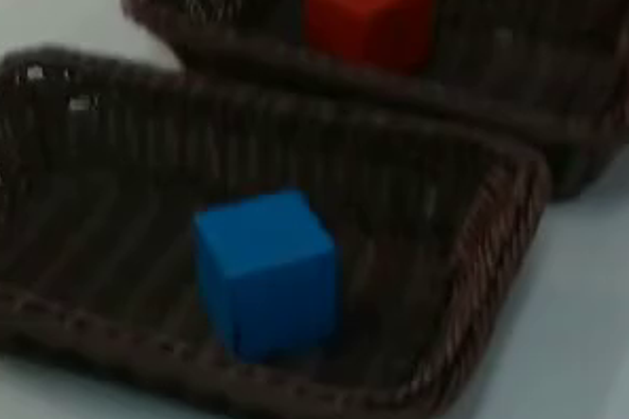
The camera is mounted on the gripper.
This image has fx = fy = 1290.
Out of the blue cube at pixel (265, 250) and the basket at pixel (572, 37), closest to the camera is the blue cube.
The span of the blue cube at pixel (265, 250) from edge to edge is 6.3 cm.
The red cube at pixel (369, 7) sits 67.7 cm from the camera.
